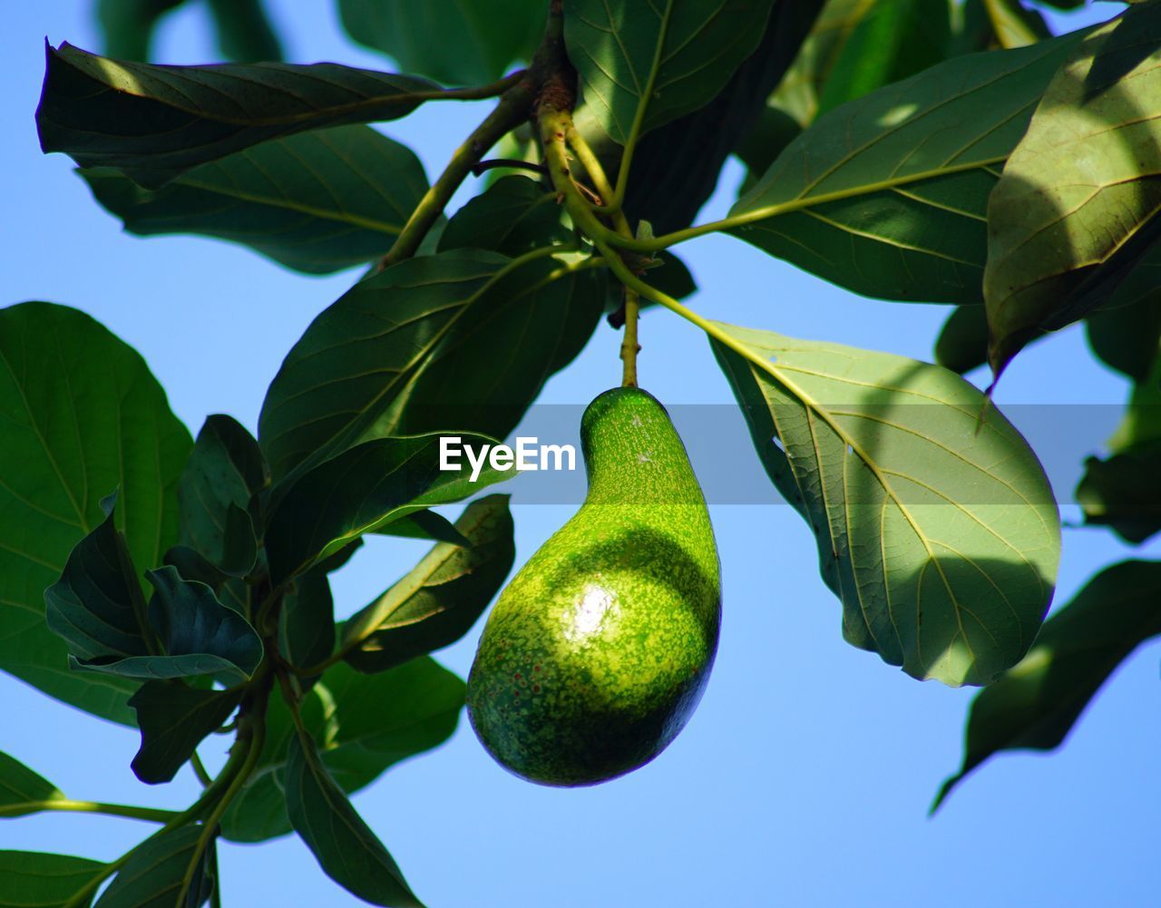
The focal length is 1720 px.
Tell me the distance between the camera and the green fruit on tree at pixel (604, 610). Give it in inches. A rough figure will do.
21 in
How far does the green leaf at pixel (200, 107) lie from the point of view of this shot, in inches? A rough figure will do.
24 in
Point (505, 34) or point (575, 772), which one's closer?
Point (575, 772)
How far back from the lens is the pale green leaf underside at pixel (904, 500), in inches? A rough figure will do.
23 in
